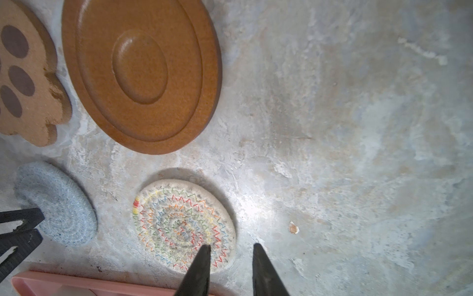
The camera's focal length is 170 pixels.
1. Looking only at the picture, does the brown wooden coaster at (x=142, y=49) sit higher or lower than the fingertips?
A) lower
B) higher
B)
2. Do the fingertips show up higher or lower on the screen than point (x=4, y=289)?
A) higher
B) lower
A)
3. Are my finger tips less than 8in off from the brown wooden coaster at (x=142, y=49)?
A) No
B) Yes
B)
